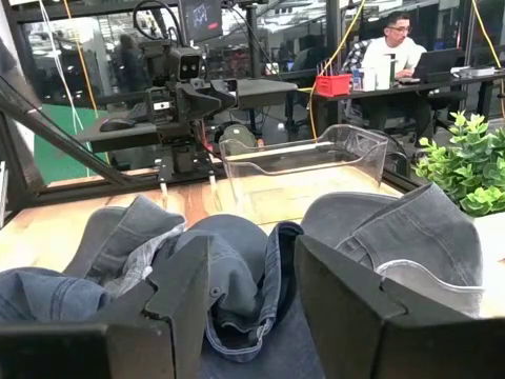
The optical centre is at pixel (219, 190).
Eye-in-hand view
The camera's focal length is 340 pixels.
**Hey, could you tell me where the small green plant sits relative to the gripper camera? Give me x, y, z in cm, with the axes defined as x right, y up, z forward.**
[25.3, 2.2, 32.8]

